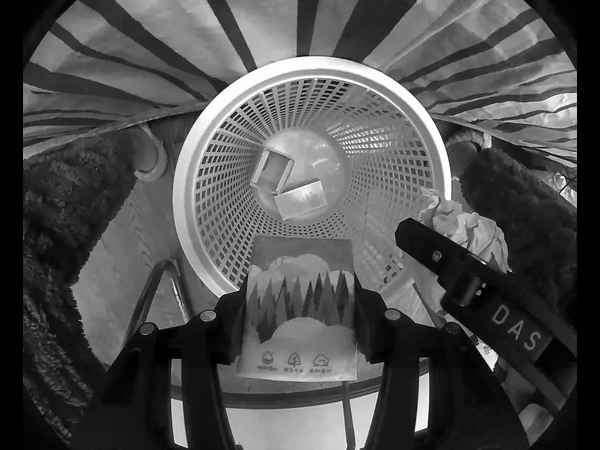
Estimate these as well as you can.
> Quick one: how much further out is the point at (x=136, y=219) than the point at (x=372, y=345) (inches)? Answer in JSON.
{"answer_in": 13.7}
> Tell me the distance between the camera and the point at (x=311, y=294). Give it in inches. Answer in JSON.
{"answer_in": 3.6}
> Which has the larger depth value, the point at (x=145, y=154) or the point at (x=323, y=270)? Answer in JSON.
{"answer": "point at (x=145, y=154)"}
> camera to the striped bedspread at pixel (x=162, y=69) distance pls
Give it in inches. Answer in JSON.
{"answer_in": 3.8}
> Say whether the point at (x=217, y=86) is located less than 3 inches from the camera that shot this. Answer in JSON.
{"answer": false}
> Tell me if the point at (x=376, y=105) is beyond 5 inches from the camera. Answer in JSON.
{"answer": true}
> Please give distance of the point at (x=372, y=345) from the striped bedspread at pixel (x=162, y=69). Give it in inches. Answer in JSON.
{"answer_in": 7.9}
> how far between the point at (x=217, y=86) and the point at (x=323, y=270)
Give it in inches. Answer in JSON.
{"answer_in": 7.3}
